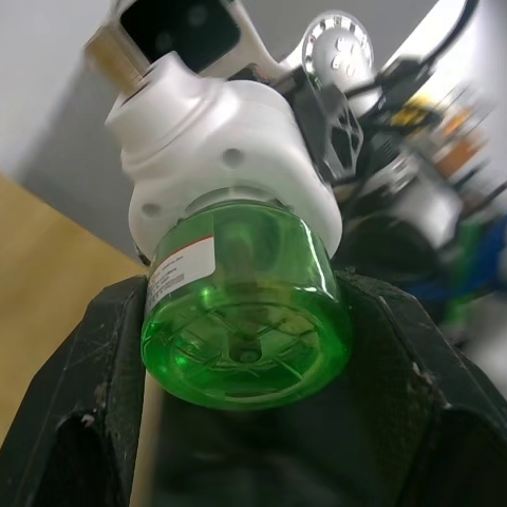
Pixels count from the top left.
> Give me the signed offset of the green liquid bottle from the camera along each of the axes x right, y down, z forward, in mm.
(8, 15, 81)
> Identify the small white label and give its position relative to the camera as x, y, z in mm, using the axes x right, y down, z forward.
(-2, 2, 84)
